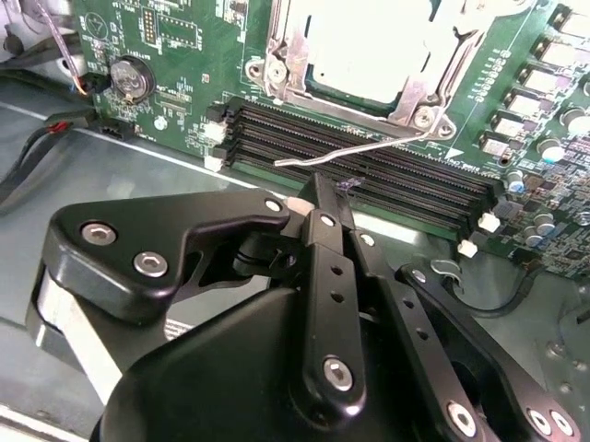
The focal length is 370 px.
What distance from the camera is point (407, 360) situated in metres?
0.076

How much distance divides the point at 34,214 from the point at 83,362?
0.460 ft

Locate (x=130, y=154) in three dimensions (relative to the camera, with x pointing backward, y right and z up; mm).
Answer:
(-216, -97, 39)

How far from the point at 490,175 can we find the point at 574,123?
0.132 ft

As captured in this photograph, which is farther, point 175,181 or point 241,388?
point 175,181

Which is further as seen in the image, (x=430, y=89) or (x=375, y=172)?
(x=375, y=172)

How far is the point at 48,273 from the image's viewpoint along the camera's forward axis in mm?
72

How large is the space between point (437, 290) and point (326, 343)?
0.059 m

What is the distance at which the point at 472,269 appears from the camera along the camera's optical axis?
203mm

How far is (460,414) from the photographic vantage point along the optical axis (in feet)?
0.214

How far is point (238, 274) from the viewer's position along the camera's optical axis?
0.110m

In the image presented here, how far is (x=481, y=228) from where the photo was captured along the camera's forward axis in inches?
7.02

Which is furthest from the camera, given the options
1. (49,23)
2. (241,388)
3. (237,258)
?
(49,23)

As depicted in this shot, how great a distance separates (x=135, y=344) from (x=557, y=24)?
168mm

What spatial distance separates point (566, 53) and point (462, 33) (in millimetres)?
37

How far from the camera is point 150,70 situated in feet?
0.622

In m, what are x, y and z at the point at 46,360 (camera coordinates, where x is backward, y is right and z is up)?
(-0.130, -0.089, -0.051)

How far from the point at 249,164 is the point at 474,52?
12.3cm

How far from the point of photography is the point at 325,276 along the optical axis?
3.46 inches

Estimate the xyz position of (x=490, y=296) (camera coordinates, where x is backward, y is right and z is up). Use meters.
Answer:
(-0.192, 0.104, -0.041)

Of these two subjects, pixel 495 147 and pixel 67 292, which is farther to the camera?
pixel 495 147

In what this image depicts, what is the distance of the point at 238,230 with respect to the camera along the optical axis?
10.1 cm

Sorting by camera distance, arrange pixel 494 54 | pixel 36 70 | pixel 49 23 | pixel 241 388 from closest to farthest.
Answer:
1. pixel 241 388
2. pixel 494 54
3. pixel 49 23
4. pixel 36 70
